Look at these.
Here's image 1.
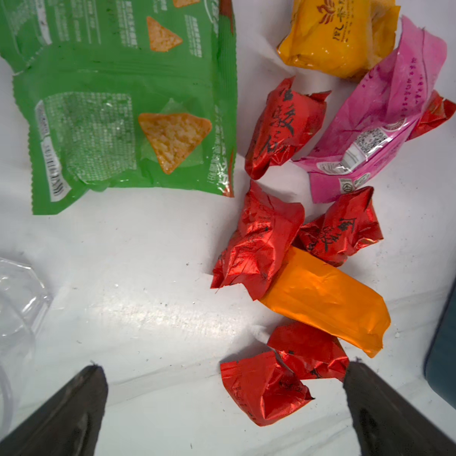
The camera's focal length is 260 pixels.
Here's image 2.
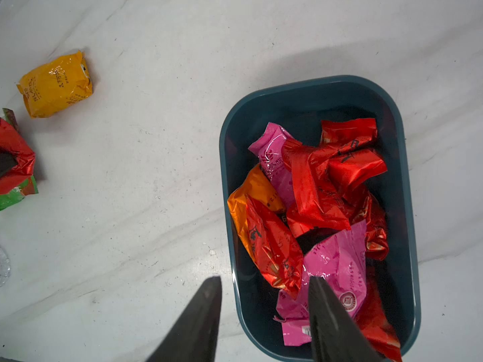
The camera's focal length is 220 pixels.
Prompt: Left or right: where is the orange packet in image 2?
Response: Left.

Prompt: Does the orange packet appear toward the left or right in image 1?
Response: Right.

